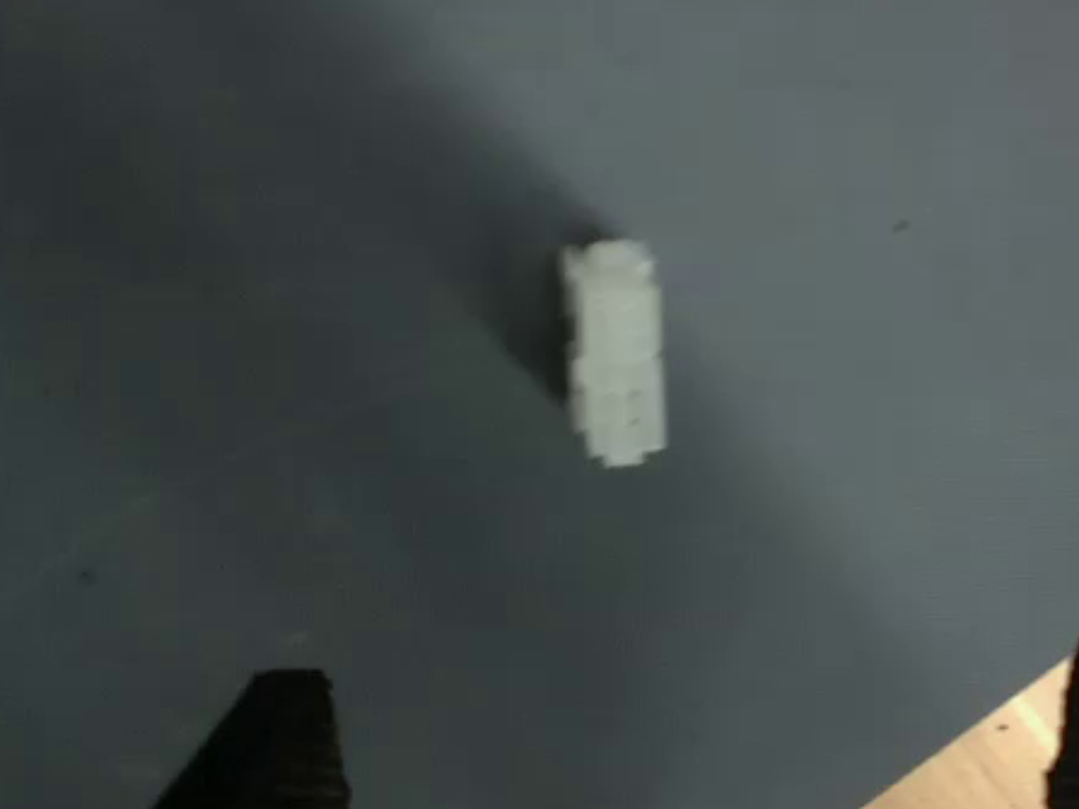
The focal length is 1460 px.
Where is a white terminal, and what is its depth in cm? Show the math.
Location: (609, 276)
Opposite edges: (607, 243), (623, 465)
Size in the image = sqrt((623 - 607)^2 + (465 - 243)^2) = 223 px
True size: about 3.2 cm
Distance from the camera = focal length * true size / size in the image = 1460 * 3.2 / 223 = 21.0 cm
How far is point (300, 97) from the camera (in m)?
0.208
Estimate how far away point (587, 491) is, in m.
0.230
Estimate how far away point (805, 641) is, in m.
0.242
